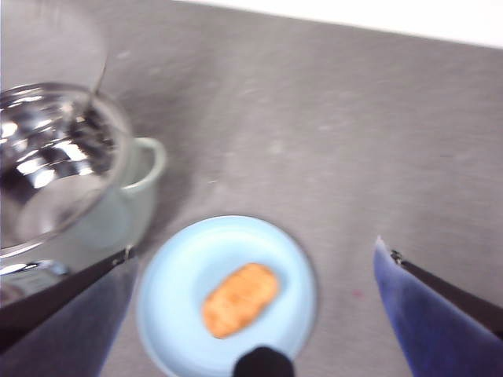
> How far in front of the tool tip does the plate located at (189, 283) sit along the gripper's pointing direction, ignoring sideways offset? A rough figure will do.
Approximately 25 centimetres
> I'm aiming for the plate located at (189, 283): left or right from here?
Left
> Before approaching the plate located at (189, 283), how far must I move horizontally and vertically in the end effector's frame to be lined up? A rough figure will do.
Left by 8 centimetres, then down by 19 centimetres
